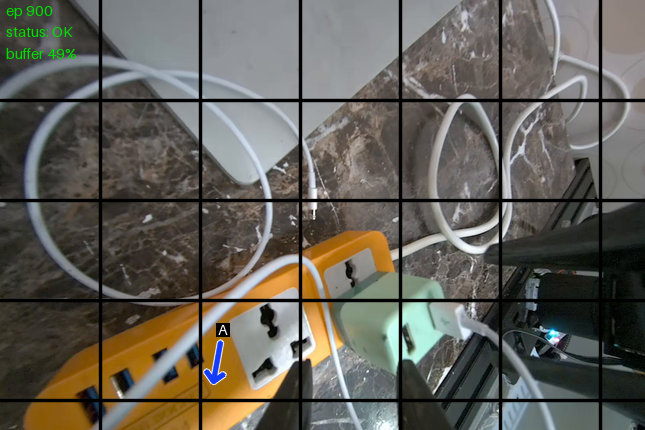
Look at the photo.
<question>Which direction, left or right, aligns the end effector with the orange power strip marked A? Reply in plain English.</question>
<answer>To line up with the orange power strip marked A, the gripper must shift left.</answer>
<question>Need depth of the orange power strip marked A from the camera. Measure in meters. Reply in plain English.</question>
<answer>The distance from the camera to the orange power strip marked A is 0.108m.</answer>
